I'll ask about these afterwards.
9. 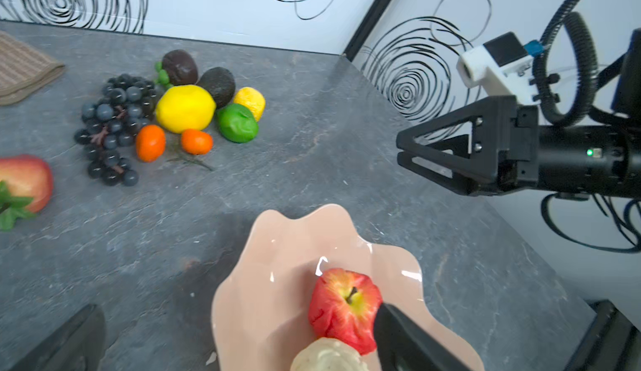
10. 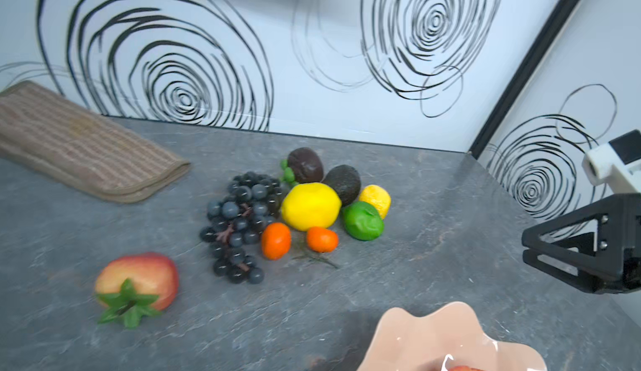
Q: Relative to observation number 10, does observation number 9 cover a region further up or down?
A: Down
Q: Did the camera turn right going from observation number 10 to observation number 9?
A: Yes
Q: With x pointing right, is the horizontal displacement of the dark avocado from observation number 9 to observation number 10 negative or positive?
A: Positive
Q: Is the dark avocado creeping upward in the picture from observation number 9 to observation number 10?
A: No
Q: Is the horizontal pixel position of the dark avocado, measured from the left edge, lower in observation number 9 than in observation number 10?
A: Yes
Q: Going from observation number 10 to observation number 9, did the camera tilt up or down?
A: Down
